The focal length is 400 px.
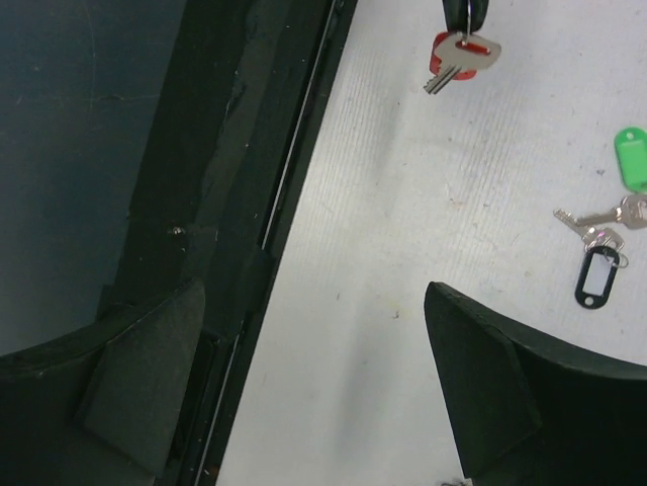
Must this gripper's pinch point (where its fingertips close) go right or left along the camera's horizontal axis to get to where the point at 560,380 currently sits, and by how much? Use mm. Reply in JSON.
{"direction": "right", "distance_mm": 43}

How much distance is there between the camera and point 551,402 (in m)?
0.069

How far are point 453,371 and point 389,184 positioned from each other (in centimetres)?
22.9

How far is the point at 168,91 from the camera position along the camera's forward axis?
1.218 ft

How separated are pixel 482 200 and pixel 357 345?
15.5 cm

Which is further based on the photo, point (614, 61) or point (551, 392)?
point (614, 61)

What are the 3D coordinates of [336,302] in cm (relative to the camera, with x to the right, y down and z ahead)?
(1.2, 5.1, 33.6)

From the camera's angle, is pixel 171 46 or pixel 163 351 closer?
pixel 163 351

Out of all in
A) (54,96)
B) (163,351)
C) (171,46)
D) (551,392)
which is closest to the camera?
(551,392)

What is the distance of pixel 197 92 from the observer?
1.199 ft

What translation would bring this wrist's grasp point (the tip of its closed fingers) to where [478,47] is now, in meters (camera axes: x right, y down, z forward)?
(0.066, -0.096, 0.008)

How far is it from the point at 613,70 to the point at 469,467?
32.8 centimetres

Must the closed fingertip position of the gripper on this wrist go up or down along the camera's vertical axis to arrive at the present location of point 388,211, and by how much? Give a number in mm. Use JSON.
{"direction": "up", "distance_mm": 44}

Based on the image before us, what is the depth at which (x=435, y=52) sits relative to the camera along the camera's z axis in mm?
167

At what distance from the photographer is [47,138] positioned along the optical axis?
15.63 inches

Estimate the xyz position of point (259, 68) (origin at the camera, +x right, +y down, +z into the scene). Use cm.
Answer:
(-5.6, -15.5, 35.6)

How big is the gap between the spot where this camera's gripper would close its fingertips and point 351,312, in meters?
0.190

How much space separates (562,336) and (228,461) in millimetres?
295

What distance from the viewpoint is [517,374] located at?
81 millimetres

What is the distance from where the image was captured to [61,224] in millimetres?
391

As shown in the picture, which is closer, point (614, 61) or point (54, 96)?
point (614, 61)

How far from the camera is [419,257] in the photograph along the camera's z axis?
0.324m

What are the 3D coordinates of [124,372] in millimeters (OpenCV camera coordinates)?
(-44, 29, 89)

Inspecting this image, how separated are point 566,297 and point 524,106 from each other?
5.96 inches

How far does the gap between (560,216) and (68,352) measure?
1.074 ft

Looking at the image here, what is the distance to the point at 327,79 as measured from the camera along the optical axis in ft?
1.137

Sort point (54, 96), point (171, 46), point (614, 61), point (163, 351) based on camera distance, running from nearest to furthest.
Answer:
point (163, 351) < point (614, 61) < point (171, 46) < point (54, 96)
